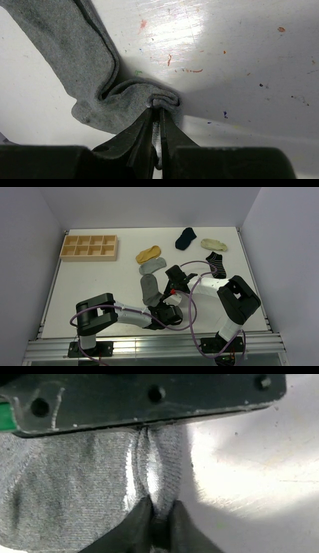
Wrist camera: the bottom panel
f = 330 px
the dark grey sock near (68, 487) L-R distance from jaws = Left 5 cm.
